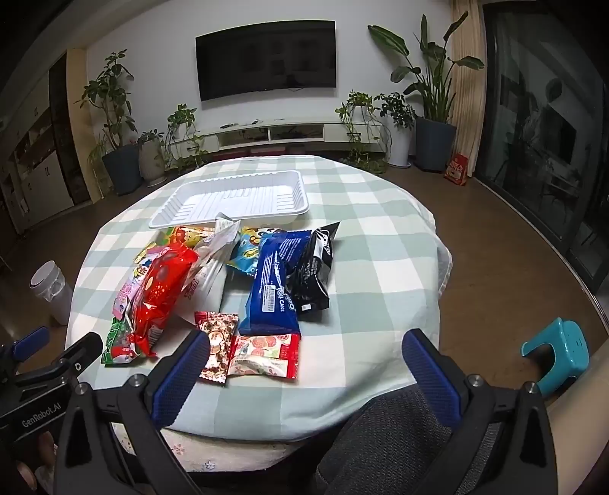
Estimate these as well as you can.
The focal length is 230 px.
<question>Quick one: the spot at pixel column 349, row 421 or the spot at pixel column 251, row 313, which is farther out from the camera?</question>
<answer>spot at pixel column 251, row 313</answer>
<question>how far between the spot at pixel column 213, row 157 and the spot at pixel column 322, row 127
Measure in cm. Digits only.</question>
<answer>111</answer>
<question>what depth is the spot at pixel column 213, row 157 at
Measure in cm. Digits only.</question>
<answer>204</answer>
